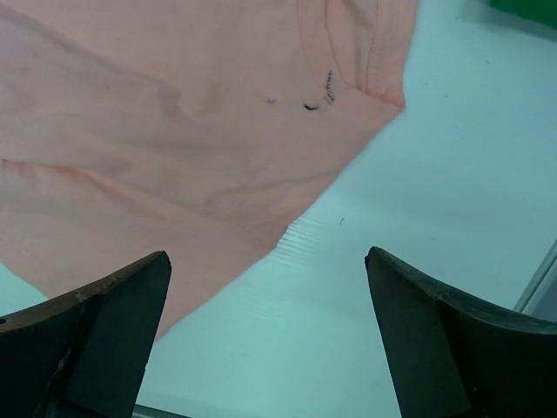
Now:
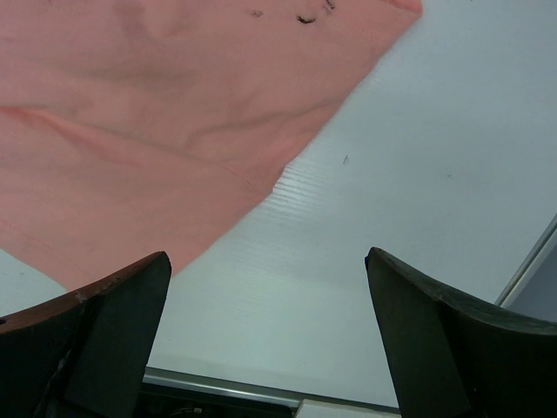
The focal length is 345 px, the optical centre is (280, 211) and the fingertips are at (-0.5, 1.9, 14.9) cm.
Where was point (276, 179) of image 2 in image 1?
[281, 235]
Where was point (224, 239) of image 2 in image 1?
[231, 286]
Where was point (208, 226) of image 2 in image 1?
[218, 274]
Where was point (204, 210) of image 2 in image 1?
[216, 259]
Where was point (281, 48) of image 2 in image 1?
[290, 128]
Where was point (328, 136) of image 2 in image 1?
[327, 200]
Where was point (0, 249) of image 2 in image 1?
[31, 285]
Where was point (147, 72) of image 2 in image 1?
[178, 143]
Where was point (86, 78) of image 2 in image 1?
[128, 146]
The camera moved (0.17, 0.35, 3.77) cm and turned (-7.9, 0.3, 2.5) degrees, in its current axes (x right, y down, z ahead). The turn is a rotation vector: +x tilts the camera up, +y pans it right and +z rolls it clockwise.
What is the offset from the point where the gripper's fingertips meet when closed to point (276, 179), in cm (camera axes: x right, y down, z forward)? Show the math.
In image 1: (281, 235)
Lens distortion: small
Without the rotation = (281, 235) rotated by (7.9, -0.3, -2.5) degrees = (279, 187)
Shift in y = 187 − 179 = 8 px, too small to triangulate
Estimated depth ≈ 25.6 cm
Right of the camera = (x − centre x) × depth ÷ focal length = (276 − 280) × 25.6 ÷ 345 = -0.3 cm
Down from the camera = (y − centre y) × depth ÷ focal length = (179 − 211) × 25.6 ÷ 345 = -2.4 cm
Offset = (right, down, depth) − fingertips = (-0.3, -2.4, 25.6) − (-0.5, 1.9, 14.9) = (0.2, -4.3, 10.7) cm
Between the fingers? no
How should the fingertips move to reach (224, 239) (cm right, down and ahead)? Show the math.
In image 1: (231, 286)
Lens distortion: small
Without the rotation = (231, 286) rotated by (7.9, -0.3, -2.5) degrees = (232, 239)
Shift in x = 232 − 224 = 8 px, too small to triangulate
Estimated depth ≈ 27.4 cm
Right of the camera = (x − centre x) × depth ÷ focal length = (224 − 280) × 27.4 ÷ 345 = -4.4 cm
Down from the camera = (y − centre y) × depth ÷ focal length = (239 − 211) × 27.4 ÷ 345 = 2.2 cm
Offset = (right, down, depth) − fingertips = (-4.4, 2.2, 27.4) − (-0.5, 1.9, 14.9) = (-3.9, 0.3, 12.5) cm
Between the fingers? no
